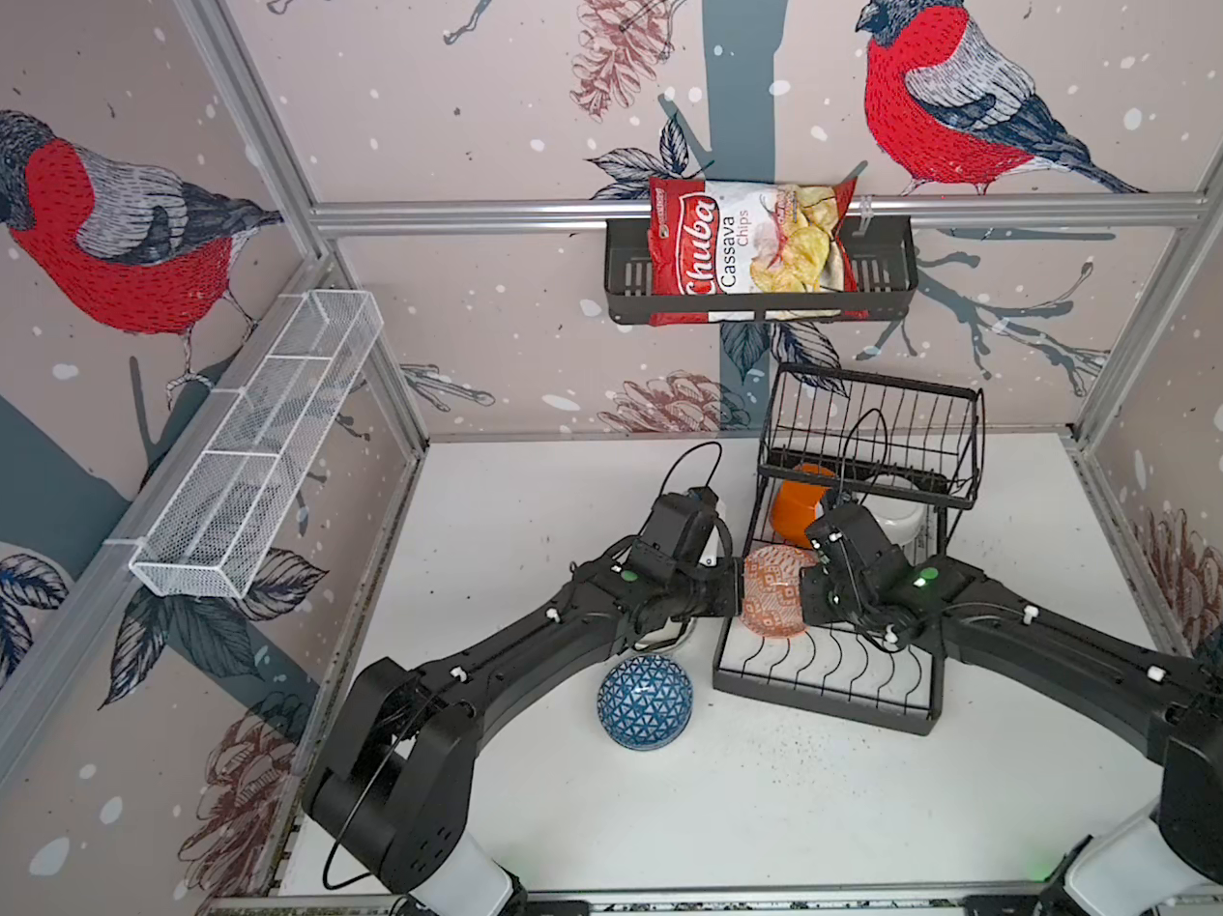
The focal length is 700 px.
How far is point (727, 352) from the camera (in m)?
1.16
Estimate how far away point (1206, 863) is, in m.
0.47
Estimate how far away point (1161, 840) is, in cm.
48.7
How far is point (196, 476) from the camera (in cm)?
70.7
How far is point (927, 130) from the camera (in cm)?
90.1
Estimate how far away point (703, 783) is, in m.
0.86
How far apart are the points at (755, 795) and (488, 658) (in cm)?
48.0
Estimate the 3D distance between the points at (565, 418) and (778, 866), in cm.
79.4
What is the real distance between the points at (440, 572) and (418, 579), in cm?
3.4
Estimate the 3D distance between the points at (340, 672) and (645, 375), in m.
0.65
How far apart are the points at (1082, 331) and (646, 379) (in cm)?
70.8
